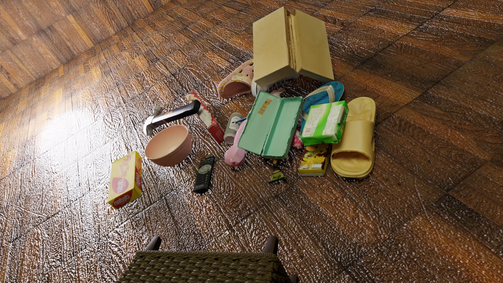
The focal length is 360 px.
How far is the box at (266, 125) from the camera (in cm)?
94.5
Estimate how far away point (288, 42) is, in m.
1.068
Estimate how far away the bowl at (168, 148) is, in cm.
111.0
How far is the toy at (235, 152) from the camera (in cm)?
98.9
